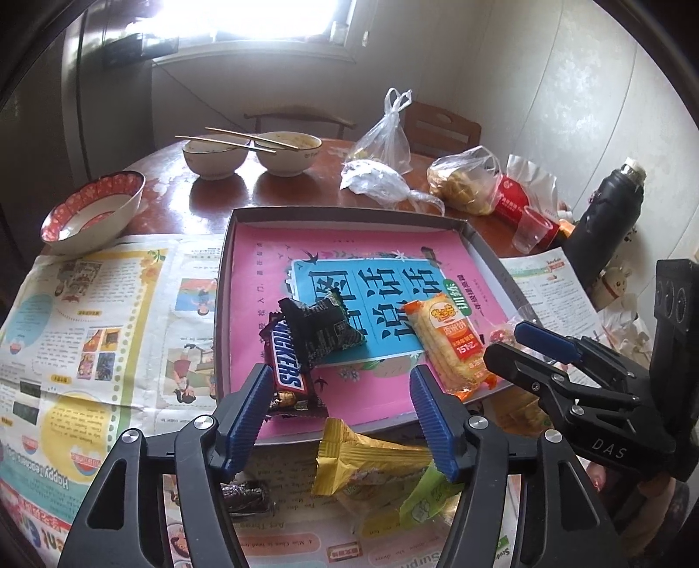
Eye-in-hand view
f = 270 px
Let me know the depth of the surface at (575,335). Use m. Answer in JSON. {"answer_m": 0.299}
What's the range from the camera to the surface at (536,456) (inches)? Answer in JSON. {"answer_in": 2.3}
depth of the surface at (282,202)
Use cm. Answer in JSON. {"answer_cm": 35.5}
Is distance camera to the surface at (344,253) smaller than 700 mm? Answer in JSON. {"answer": true}
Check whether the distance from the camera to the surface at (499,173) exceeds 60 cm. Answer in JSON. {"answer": false}
